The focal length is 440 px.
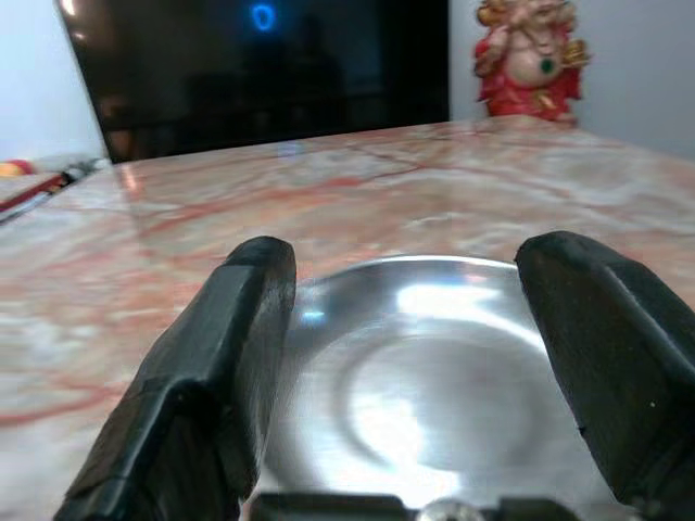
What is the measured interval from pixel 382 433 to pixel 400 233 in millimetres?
227

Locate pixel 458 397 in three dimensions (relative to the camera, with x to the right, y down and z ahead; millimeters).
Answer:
(51, 65, 199)

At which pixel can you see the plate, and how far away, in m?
(424, 370), 0.216 m

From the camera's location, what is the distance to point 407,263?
26.0 centimetres

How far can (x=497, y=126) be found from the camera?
0.835m

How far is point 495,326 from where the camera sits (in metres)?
0.235

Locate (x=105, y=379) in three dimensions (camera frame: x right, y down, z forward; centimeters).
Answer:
(-13.9, 7.1, 24.6)

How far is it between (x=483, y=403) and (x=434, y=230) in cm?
21.5

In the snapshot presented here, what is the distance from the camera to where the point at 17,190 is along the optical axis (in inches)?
33.98

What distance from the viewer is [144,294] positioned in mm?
341

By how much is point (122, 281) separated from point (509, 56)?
1370 millimetres

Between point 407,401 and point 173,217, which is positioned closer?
point 407,401

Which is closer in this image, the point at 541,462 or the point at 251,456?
the point at 251,456

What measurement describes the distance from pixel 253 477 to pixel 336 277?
19.0cm

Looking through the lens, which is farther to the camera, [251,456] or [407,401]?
[407,401]

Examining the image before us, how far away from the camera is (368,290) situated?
0.834 ft

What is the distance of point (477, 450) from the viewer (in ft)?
0.564

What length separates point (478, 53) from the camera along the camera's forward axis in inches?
55.01
